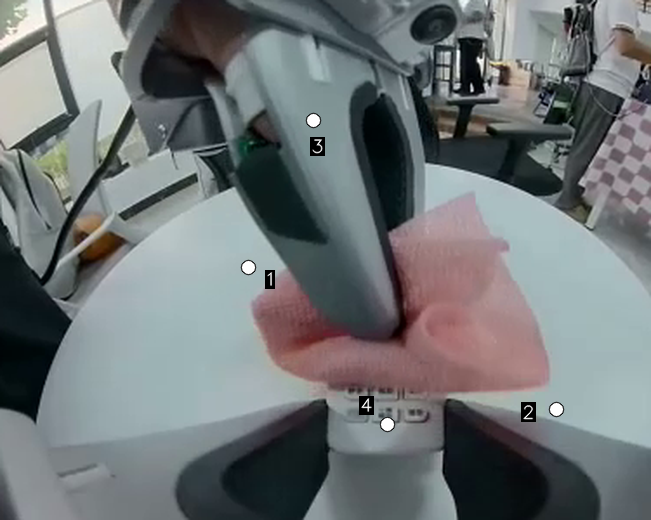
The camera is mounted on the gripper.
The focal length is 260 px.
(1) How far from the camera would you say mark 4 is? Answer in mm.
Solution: 68 millimeters
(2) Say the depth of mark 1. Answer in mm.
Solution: 236 millimeters
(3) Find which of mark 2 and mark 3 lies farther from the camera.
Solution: mark 2
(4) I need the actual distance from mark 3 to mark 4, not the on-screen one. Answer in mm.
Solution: 83 millimeters
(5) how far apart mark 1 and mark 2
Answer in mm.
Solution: 246 millimeters
